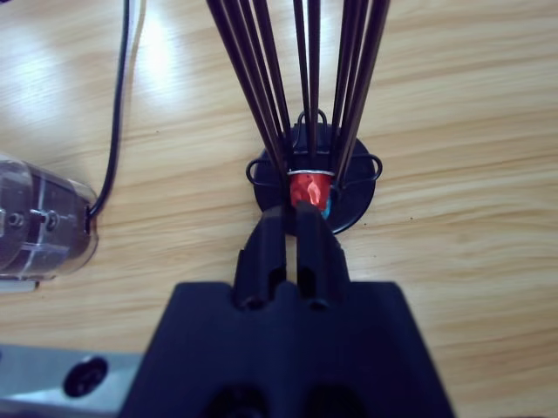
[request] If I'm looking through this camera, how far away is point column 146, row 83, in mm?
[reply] 287 mm
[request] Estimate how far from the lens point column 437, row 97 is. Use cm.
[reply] 24.7 cm
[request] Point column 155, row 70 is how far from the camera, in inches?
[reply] 11.4 in
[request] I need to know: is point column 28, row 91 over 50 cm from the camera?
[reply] no
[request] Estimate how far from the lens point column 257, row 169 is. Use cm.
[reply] 24.5 cm
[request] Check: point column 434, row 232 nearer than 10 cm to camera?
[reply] no
